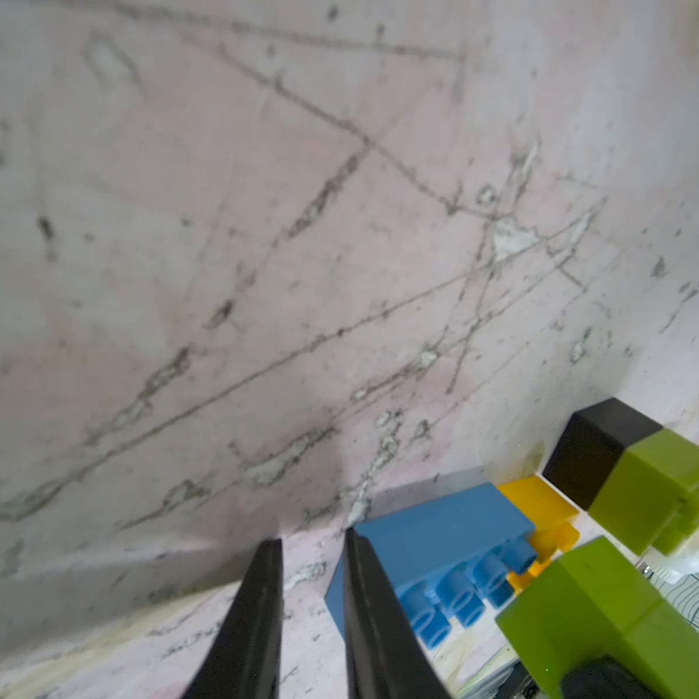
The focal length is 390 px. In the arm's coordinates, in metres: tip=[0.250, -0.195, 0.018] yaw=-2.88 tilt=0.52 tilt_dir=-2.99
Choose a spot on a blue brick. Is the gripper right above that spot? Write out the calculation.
Blue brick: at (448, 544)
Spot straight below the gripper: (302, 541)
Offset right in the picture ≈ 0.037 m
Offset up in the picture ≈ -0.008 m
Picture right, in the arm's axes = (cos(yaw), sin(yaw)) = (cos(-2.88), sin(-2.88)) = (-0.966, -0.259)
Picture up, in the arm's axes = (-sin(yaw), cos(yaw)) = (0.259, -0.966)
Move = offset right · picture right + offset up · picture up = 0.037 · (-0.966, -0.259) + (-0.008) · (0.259, -0.966) = (-0.038, -0.002) m
Goal = tip + move = (0.250, -0.195) + (-0.038, -0.002) = (0.212, -0.197) m
Distance to move = √((-0.038)² + (-0.002)²) = 0.038 m
Lined up (within 0.02 m)? 0.038 ≥ 0.02, so no
